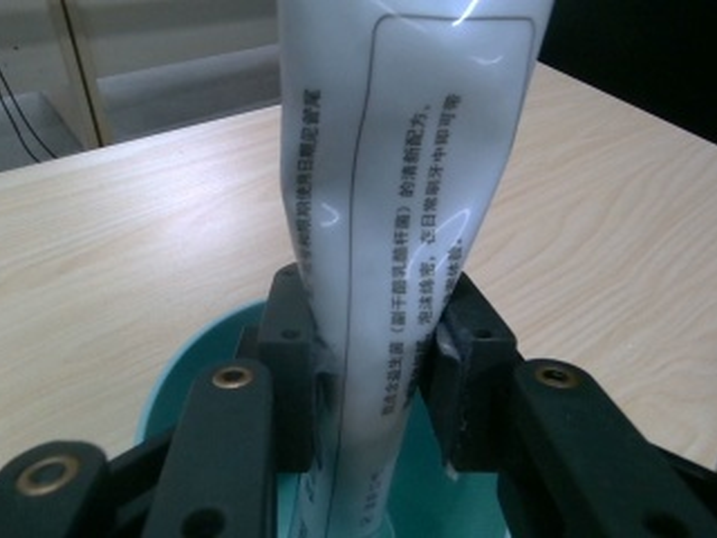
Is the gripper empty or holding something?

Holding

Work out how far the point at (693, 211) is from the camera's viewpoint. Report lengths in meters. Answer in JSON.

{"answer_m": 0.391}

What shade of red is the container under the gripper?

Teal

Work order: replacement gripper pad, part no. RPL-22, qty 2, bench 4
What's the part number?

RPL-22

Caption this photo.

A black gripper holds a white tube with Chinese print above a teal container on a wooden table.

